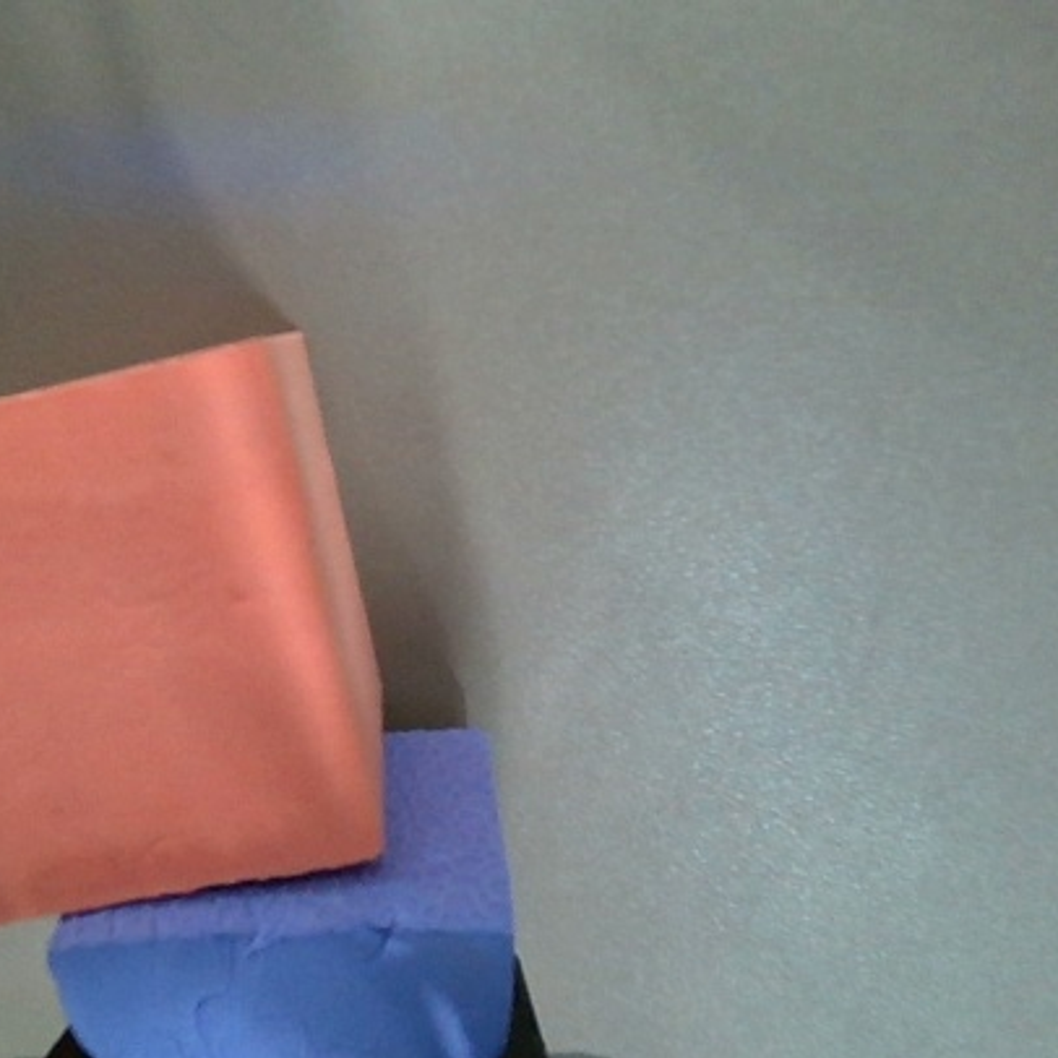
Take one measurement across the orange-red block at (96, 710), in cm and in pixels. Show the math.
True size ≈ 5.9 cm
Edges: (25, 395), (140, 901)
Size in pixels = sqrt((140 - 25)^2 + (901 - 395)^2) = 519 px
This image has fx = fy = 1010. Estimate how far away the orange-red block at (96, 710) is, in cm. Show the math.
Depth = focal length * true size / size in pixels = 1010 * 5.9 / 519 = 11.5 cm
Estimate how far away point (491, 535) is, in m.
0.17
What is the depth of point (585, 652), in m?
0.17
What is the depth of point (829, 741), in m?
0.17
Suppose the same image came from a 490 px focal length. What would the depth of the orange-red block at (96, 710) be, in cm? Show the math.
Depth = focal length * true size / size in pixels = 490 * 5.9 / 519 = 5.6 cm
